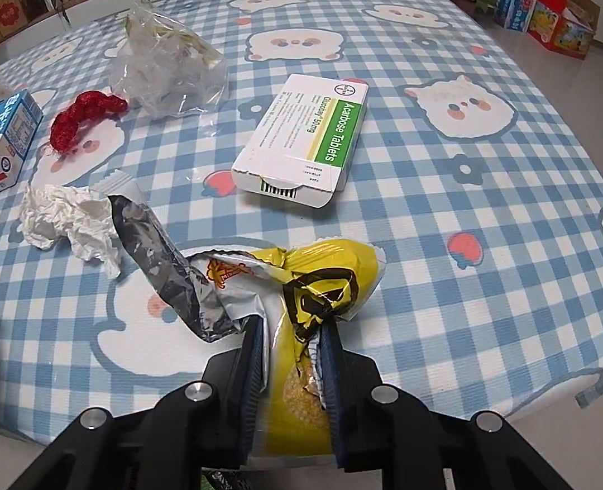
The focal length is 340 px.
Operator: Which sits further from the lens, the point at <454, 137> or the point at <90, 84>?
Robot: The point at <90, 84>.
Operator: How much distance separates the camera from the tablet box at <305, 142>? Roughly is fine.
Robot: Roughly 202 mm.
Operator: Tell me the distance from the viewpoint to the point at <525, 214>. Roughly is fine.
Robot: Roughly 200 mm.
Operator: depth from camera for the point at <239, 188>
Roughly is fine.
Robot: Roughly 196 mm.
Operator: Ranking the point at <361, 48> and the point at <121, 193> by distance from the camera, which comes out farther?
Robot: The point at <361, 48>.
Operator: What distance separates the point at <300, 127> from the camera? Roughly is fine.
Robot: Roughly 209 mm.
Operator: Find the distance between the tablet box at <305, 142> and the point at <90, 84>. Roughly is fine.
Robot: Roughly 288 mm.
